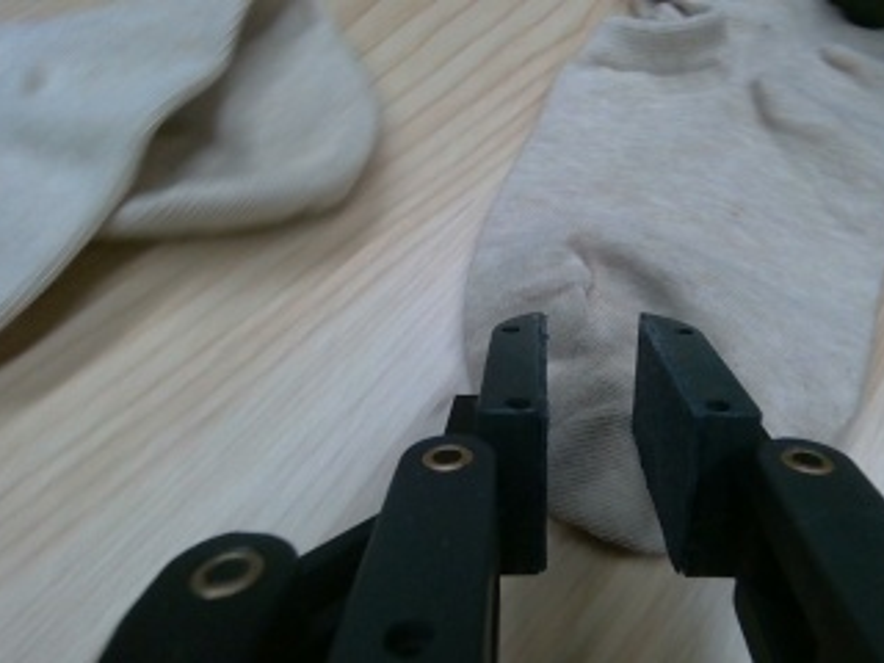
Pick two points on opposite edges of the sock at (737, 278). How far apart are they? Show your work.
Actual size ≈ 7.8 cm
Endpoints: (494, 206), (873, 318)
Apparent size = √((873 - 494)² + (318 - 206)²) = 395 px
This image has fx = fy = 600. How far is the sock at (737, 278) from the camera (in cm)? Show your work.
Distance from the camera = focal length · actual size / apparent size = 600 · 7.8 / 395 = 11.8 cm
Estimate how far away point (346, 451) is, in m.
0.109
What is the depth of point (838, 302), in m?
0.108
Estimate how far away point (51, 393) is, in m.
0.114
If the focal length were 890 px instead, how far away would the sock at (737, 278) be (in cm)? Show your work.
Distance from the camera = focal length · actual size / apparent size = 890 · 7.8 / 395 = 17.6 cm
